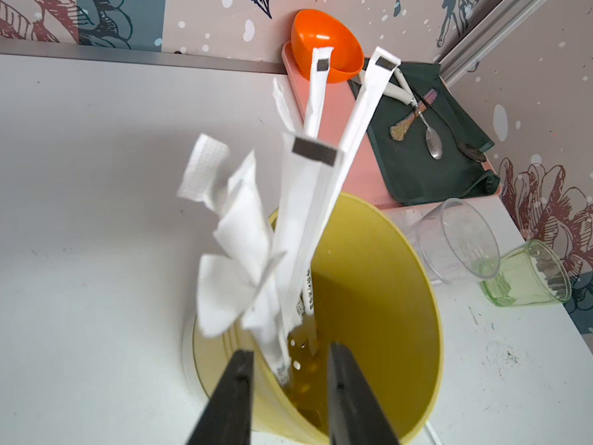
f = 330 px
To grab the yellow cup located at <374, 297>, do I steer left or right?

right

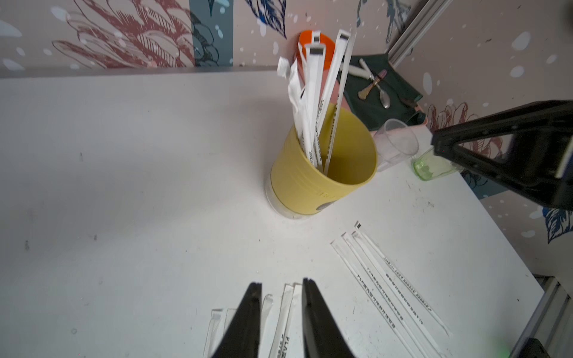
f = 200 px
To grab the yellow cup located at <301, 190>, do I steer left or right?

right

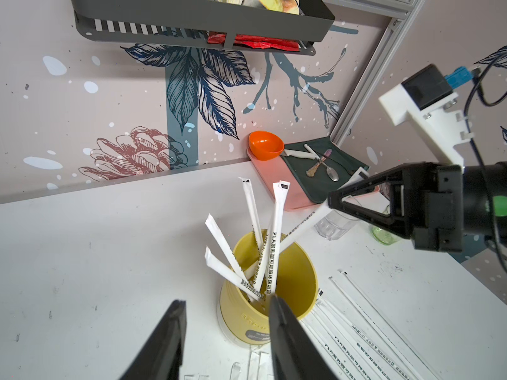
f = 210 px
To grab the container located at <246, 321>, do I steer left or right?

right

